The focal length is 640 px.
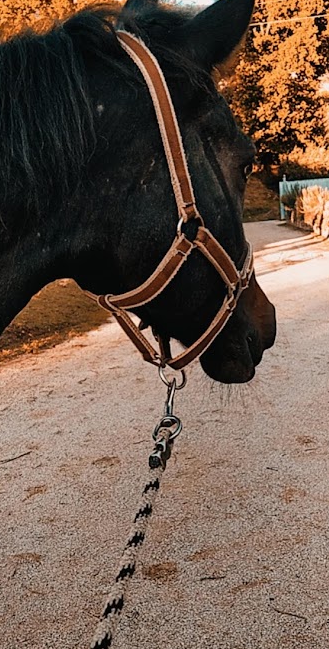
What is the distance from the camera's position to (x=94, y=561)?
10.9 feet

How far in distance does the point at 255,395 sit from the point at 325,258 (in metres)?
8.10

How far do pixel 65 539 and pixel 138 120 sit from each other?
8.97ft

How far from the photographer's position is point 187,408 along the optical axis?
5502mm

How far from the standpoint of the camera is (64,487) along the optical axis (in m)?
4.20

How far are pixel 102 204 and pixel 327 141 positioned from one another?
30.2m

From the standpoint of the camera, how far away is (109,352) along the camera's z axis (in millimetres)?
7597

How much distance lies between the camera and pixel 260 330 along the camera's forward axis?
1.90 metres

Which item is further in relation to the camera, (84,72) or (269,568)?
(269,568)

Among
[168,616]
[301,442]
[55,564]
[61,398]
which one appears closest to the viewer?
[168,616]

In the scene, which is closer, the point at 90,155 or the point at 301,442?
the point at 90,155

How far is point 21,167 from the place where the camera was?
1331 mm

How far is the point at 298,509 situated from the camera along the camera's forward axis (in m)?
3.68

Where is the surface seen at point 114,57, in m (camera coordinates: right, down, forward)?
(-0.11, -0.60, 1.43)

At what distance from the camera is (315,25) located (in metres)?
29.1

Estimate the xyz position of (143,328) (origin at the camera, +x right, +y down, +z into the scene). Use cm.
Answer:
(-6, 1, 176)

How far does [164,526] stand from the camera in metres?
3.59

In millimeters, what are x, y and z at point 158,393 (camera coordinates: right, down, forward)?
(-55, 645, 6017)

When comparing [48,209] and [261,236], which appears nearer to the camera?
[48,209]

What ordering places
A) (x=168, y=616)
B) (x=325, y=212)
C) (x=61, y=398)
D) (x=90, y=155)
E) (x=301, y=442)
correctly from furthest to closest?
1. (x=325, y=212)
2. (x=61, y=398)
3. (x=301, y=442)
4. (x=168, y=616)
5. (x=90, y=155)

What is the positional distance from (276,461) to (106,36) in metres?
3.44

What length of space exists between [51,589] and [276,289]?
7.66 meters

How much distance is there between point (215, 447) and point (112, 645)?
2.13 meters
